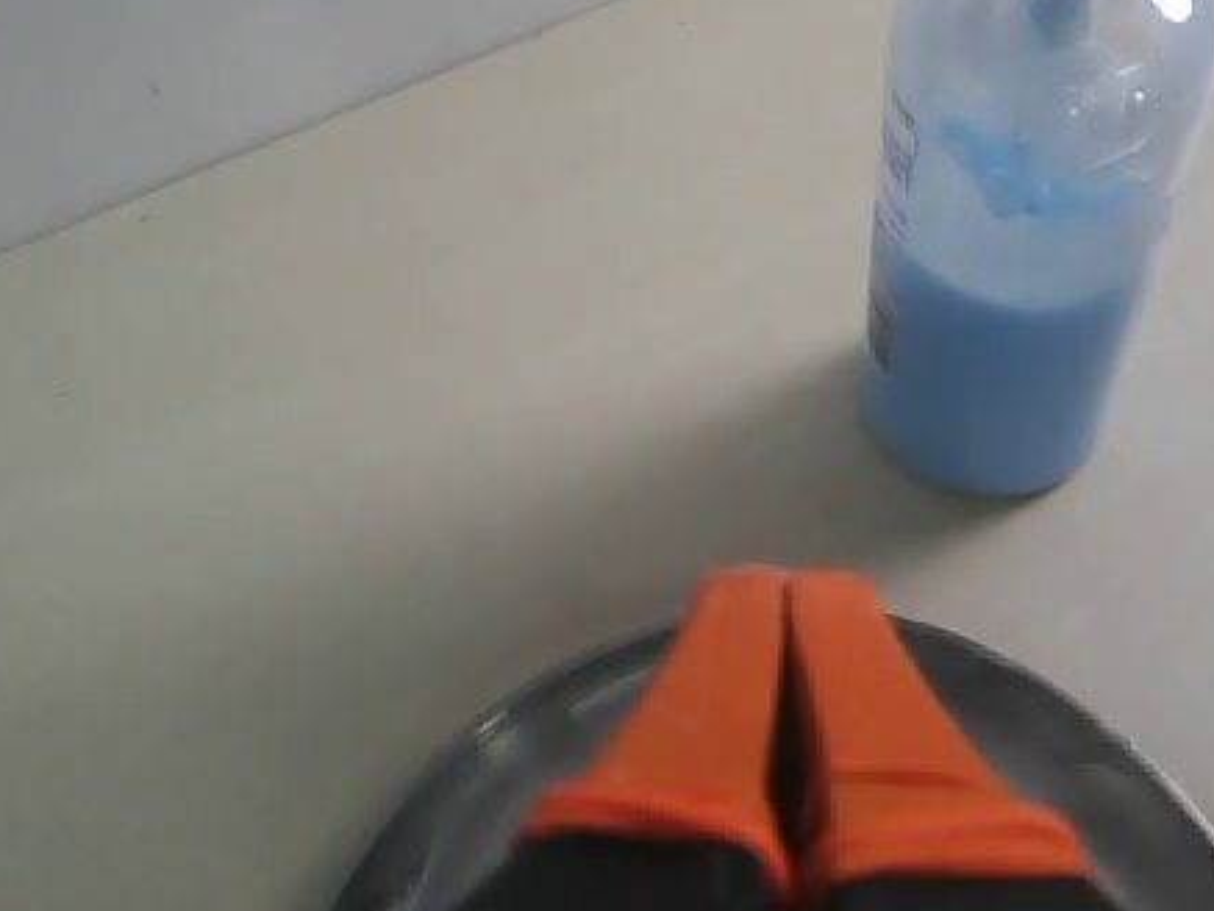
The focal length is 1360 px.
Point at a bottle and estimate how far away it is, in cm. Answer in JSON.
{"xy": [1054, 31], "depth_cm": 34.4}
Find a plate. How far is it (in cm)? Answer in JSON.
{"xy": [1170, 876], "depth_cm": 38.0}
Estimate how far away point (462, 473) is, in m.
0.472
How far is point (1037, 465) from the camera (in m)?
0.449
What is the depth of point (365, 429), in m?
0.484
